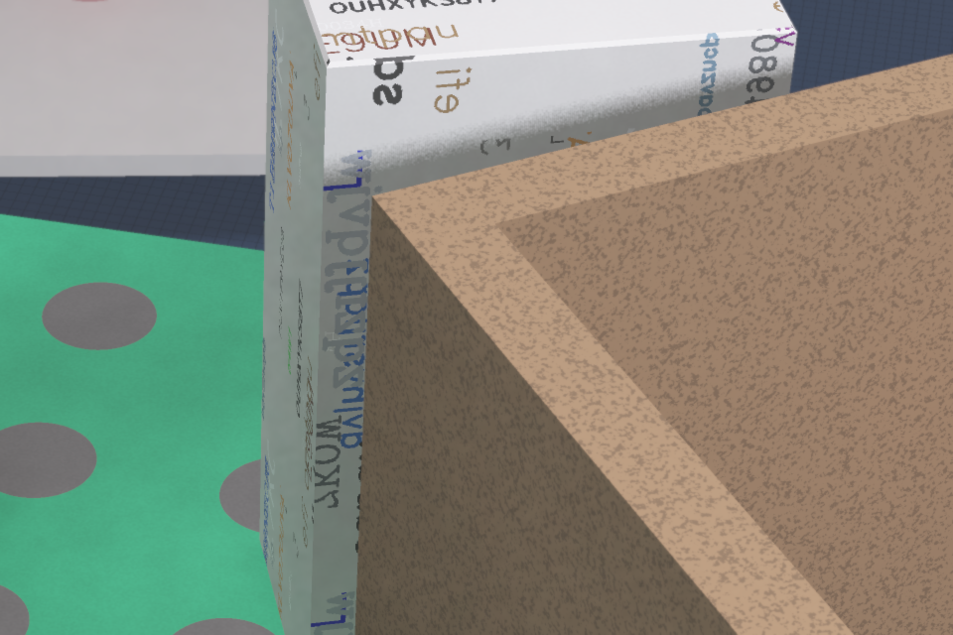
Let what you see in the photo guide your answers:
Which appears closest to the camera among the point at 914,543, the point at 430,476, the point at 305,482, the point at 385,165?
the point at 430,476

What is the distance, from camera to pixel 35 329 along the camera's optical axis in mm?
826

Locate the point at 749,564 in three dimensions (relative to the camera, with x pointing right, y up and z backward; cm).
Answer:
(3.4, -3.1, -42.9)

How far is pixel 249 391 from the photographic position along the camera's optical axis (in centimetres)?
81.1

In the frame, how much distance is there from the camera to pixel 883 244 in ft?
1.727

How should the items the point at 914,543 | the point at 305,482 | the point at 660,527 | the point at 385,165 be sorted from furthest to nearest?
the point at 305,482 > the point at 385,165 > the point at 914,543 > the point at 660,527

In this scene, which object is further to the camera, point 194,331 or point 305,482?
point 194,331

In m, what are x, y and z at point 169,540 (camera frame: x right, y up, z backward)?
(-0.069, -0.050, -0.766)

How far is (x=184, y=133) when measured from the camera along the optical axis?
70.33 inches

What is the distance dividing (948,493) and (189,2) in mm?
1360

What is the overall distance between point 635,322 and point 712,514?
3.09 inches

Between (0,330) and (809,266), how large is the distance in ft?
1.136

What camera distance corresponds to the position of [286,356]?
70.3 centimetres

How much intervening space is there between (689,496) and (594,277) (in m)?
0.069

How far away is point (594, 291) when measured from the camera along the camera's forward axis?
503 mm

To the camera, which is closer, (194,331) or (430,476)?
(430,476)

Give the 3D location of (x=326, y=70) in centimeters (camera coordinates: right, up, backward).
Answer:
(-2.7, 4.5, -62.5)

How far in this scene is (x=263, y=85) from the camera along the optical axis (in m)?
1.827

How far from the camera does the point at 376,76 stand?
627mm

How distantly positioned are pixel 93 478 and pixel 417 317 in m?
0.309

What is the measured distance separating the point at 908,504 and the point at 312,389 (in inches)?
5.95

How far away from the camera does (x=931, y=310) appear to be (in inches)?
21.27

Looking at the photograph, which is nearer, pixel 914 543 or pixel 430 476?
pixel 430 476
